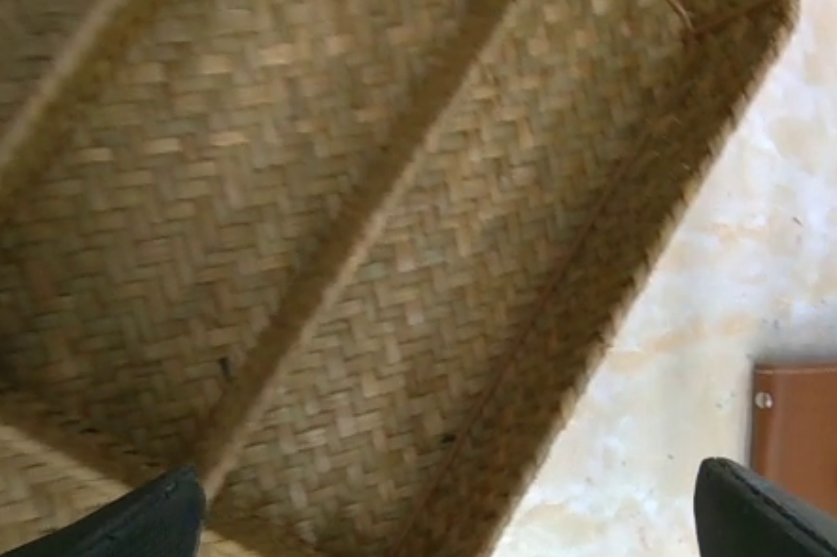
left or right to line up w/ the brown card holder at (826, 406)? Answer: Right, no doubt.
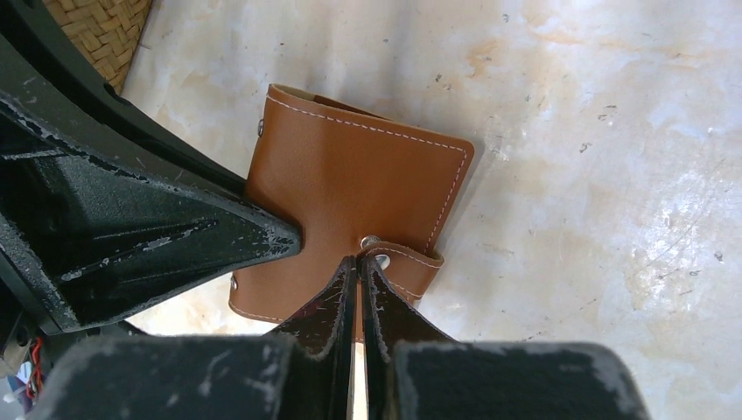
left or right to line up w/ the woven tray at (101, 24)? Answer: Left, no doubt.
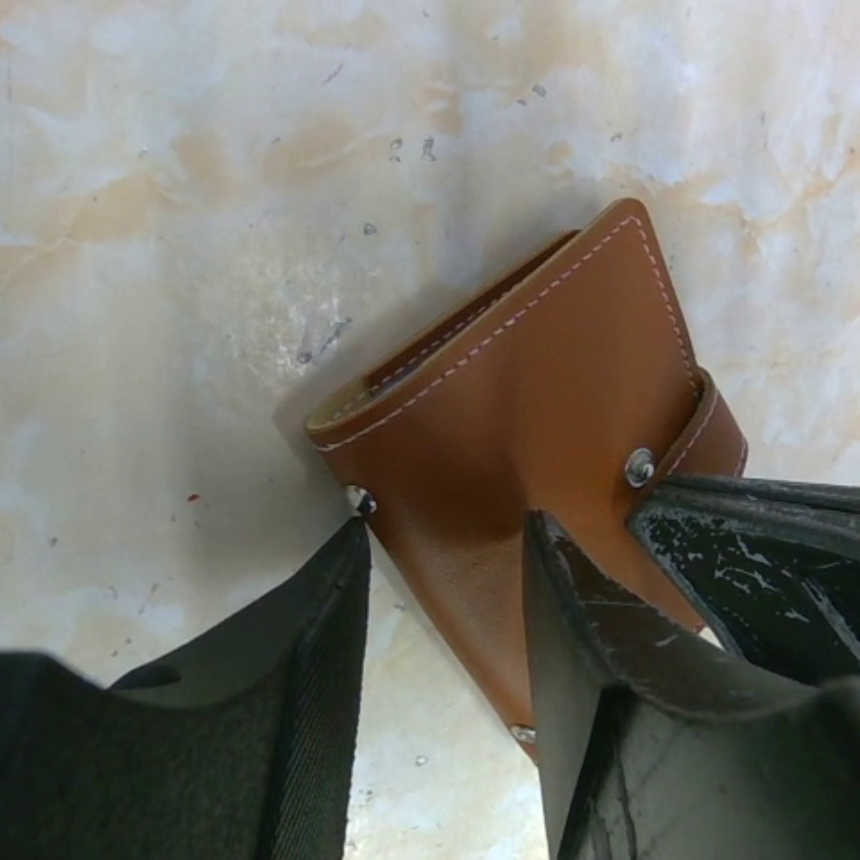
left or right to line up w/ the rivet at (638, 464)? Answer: Right, no doubt.
